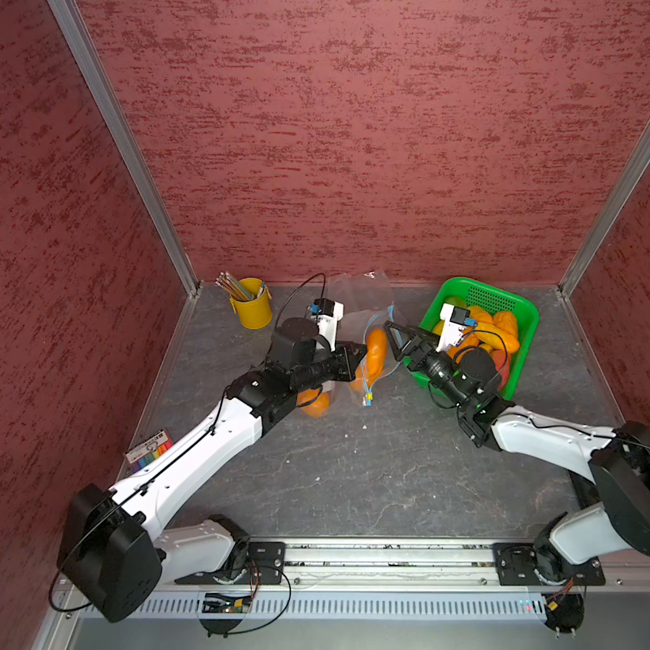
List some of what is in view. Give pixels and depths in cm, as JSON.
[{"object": "sticks in yellow cup", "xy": [224, 279], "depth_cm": 99.8}]
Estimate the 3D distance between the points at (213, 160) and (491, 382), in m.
0.815
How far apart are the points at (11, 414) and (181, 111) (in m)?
0.675
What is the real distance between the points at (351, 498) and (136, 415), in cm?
58.2
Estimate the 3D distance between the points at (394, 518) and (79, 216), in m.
0.880
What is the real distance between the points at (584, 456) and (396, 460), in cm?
47.0
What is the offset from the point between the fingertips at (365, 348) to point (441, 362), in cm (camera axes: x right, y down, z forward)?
13.8, 2.2, -5.2
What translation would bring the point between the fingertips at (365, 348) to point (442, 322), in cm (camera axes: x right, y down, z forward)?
14.3, -5.1, -4.3
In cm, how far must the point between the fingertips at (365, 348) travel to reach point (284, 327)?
22.4
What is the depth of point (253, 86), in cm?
81.5
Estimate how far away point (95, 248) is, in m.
0.823
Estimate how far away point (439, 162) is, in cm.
94.2
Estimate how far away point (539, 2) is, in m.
0.707
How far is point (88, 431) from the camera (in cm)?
80.4
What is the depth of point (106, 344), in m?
0.860
